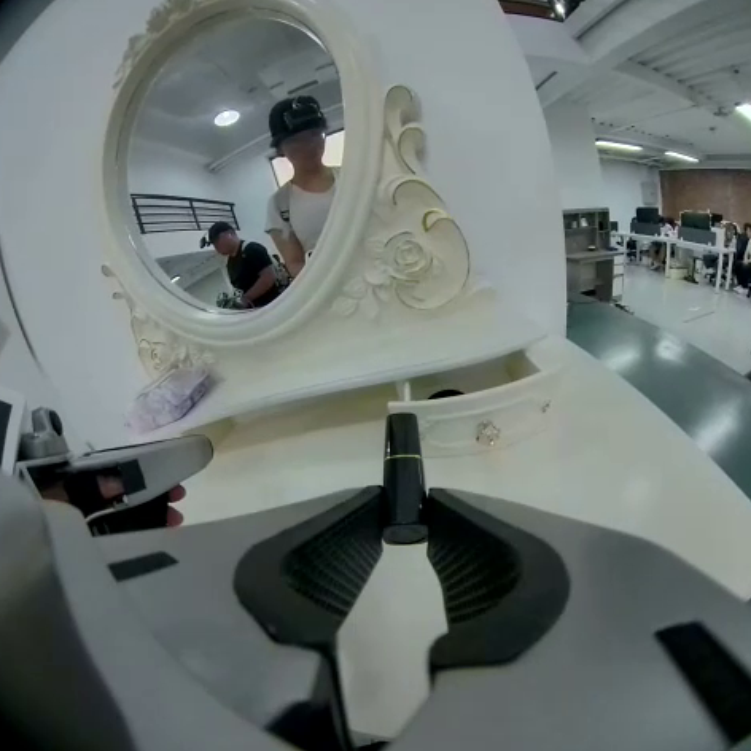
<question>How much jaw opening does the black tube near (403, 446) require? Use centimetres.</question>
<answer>about 1.9 centimetres</answer>
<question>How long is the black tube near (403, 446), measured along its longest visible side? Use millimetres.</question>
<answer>about 68 millimetres</answer>
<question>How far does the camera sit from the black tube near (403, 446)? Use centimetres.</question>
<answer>about 12.2 centimetres</answer>
